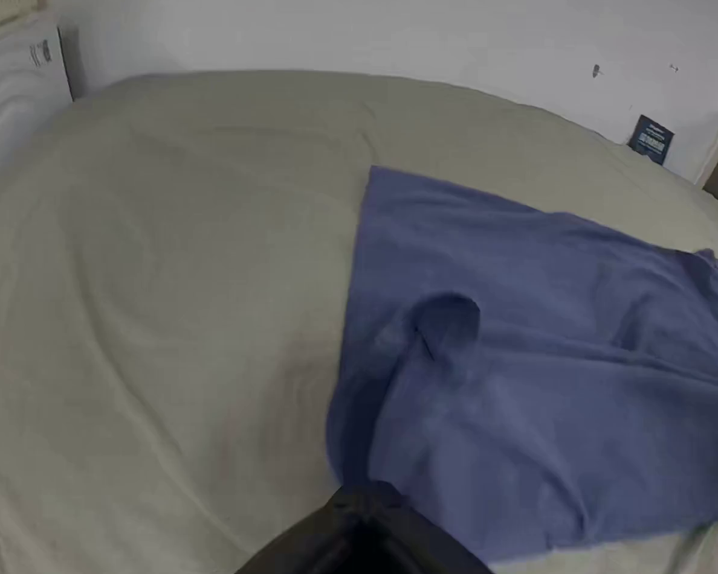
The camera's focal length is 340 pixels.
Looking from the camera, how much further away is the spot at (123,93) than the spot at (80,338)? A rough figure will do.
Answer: Relative to the spot at (80,338), the spot at (123,93) is further back by 46cm.
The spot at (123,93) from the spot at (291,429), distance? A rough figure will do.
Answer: From the spot at (123,93) to the spot at (291,429) it is 92cm.
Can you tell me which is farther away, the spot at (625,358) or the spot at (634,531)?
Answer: Between the spot at (625,358) and the spot at (634,531), the one lying at greater depth is the spot at (625,358).
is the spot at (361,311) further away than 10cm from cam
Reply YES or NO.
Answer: YES.
